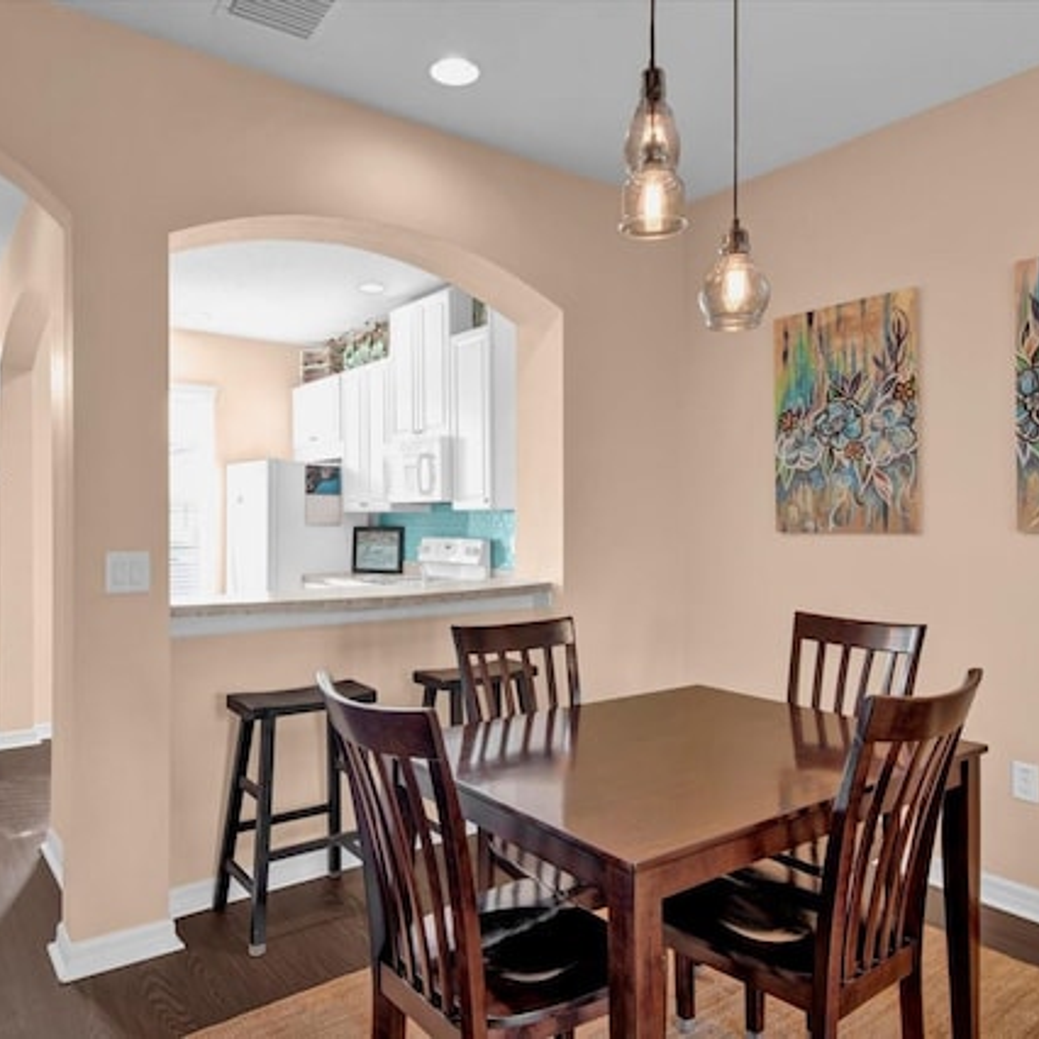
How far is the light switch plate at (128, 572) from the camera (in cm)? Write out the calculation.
Edges: (104, 572), (151, 572)
Actual span: about 13.6 cm
Span in pixels = 151 - 104 = 47 px
Focal length: about 850 px
Depth = focal length * actual span / span in pixels = 850 * 13.6 / 47 = 246.0 cm
